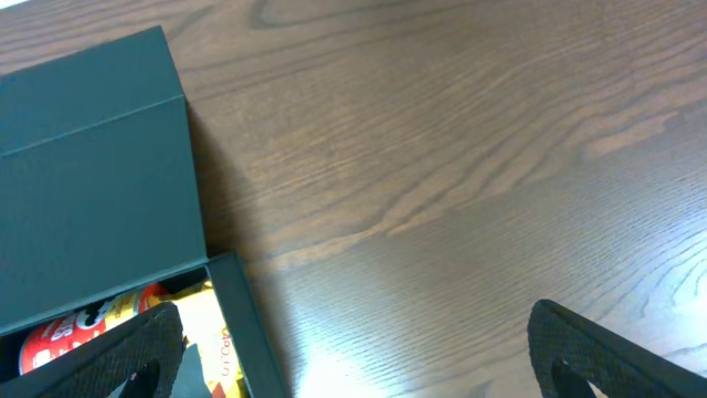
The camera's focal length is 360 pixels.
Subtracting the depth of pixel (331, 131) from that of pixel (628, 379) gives -31 cm.
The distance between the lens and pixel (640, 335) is 38 cm.
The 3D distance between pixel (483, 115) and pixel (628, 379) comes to 35 cm.
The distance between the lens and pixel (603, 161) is 39 cm.
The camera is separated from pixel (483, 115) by 38 cm.
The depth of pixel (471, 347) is 37 cm.
